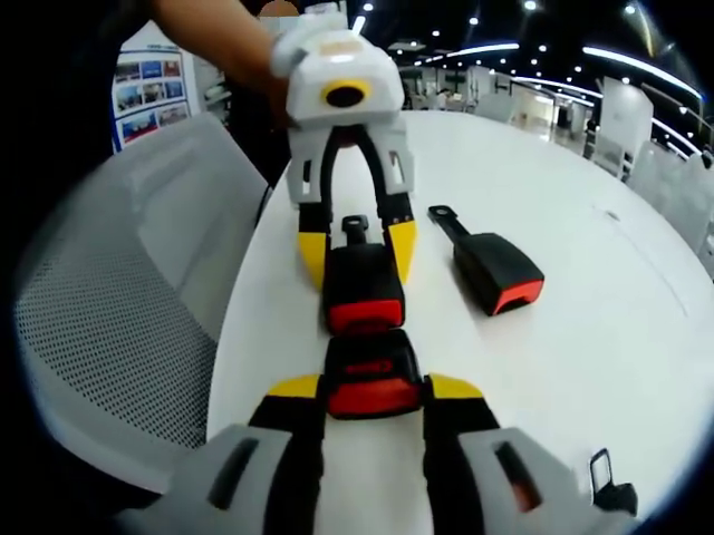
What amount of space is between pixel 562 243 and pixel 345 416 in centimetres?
28.5

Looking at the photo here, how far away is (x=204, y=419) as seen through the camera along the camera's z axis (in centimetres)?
12.7

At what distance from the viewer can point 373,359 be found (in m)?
0.113

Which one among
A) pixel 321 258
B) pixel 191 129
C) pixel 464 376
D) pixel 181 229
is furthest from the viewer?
pixel 191 129

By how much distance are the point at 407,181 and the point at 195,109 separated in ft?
8.837

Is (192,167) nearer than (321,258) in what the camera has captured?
No

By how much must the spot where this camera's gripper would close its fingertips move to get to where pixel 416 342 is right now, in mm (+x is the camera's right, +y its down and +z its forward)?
(29, -17, 21)

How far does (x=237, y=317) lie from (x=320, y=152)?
0.144 meters

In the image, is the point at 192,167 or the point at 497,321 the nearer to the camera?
the point at 497,321

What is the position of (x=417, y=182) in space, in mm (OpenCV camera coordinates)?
(77, -137, 330)

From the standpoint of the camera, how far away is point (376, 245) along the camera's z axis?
0.612 feet

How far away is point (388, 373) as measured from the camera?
105 millimetres

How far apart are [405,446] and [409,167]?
0.176m

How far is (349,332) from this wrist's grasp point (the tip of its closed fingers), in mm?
31

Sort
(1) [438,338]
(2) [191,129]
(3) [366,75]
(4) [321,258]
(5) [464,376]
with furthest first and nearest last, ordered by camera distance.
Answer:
(2) [191,129] > (4) [321,258] > (1) [438,338] > (5) [464,376] > (3) [366,75]

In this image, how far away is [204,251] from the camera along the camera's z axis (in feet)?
0.720

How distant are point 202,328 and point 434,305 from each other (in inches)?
8.12

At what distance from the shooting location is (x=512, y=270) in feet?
0.468

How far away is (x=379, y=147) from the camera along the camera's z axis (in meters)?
0.145

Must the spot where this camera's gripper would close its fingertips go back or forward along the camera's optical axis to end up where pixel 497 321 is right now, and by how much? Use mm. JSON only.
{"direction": "forward", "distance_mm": 24}

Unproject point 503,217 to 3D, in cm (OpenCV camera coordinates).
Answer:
(16.7, -6.8, 24.7)

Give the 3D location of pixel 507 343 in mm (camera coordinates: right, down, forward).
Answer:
(96, 48, 135)

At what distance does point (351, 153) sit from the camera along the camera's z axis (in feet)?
1.599

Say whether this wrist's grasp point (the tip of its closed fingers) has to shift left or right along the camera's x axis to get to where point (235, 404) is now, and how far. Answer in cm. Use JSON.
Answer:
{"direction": "left", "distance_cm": 8.9}

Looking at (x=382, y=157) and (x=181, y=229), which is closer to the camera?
(x=382, y=157)

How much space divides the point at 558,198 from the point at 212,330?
524 millimetres

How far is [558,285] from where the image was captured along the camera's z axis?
6.43 inches
